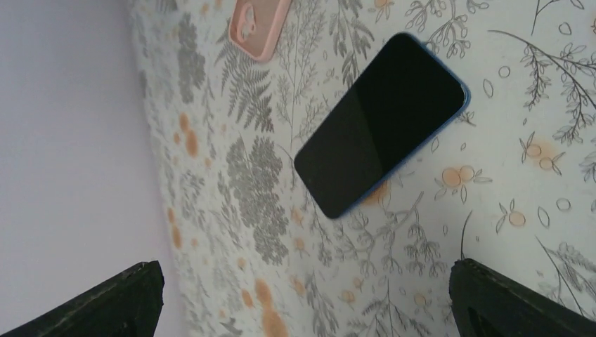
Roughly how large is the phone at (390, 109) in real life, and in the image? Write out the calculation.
True span ≈ 14.5 cm
Edge pixels: (309, 191), (440, 61)
Apparent span = √((440 - 309)² + (191 - 61)²) = 185 px
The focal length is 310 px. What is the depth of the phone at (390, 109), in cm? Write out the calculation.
Depth = focal length × true span / apparent span = 310 × 14.5 / 185 = 24.3 cm
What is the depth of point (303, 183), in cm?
29.5
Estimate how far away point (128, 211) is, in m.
0.525
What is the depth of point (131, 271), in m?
0.082
